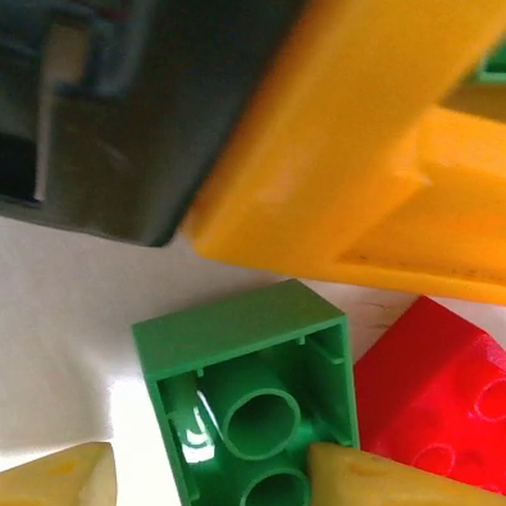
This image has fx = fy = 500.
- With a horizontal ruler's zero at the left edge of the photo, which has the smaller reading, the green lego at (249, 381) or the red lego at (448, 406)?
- the green lego
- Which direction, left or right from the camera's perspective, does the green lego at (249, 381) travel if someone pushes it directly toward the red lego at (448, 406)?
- right
